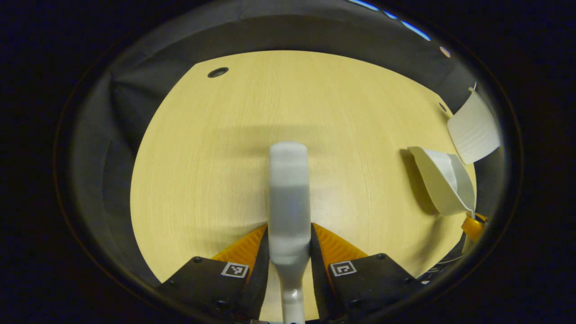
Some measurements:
range to the spot at pixel [332, 168] - 17.5 cm
the spot at pixel [285, 239] vs the spot at pixel [200, 175] nearer - the spot at pixel [285, 239]
camera range gap the spot at pixel [313, 59] over the spot at pixel [283, 132] - 7.6 cm
further back: the spot at pixel [177, 128] or the spot at pixel [315, 255] - the spot at pixel [177, 128]
